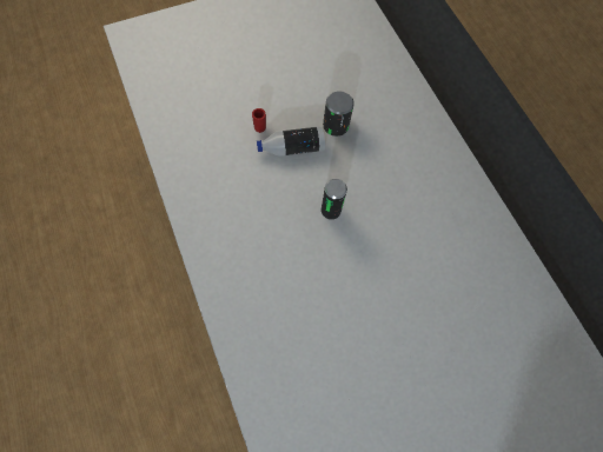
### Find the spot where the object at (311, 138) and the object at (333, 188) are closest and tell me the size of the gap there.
14.1cm

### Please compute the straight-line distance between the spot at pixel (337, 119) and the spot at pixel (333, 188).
23.6cm

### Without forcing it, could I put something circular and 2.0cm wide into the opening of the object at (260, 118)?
Yes

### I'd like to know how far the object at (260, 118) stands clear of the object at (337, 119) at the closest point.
15.8cm

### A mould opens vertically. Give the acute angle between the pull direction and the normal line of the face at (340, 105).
1 degree

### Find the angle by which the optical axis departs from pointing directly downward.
22 degrees

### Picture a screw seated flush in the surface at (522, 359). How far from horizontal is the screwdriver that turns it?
90 degrees

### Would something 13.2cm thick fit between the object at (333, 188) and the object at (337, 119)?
Yes

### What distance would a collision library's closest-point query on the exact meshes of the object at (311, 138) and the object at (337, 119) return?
1.9cm

